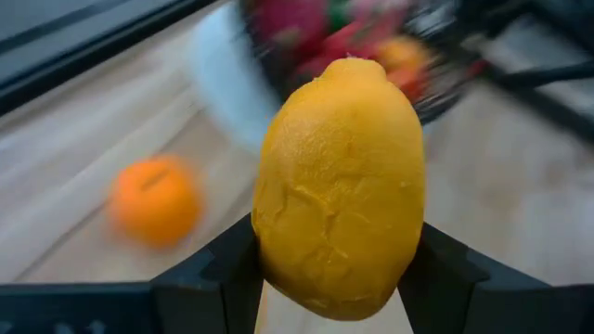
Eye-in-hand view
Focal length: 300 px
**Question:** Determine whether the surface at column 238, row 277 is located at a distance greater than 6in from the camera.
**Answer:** No.

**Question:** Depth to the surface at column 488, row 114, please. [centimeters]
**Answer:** 54.4cm.

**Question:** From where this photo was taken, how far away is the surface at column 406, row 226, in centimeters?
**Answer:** 7.5cm.

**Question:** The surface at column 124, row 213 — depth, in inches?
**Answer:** 10.2in.

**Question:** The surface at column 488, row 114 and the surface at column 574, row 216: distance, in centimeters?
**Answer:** 20.9cm.

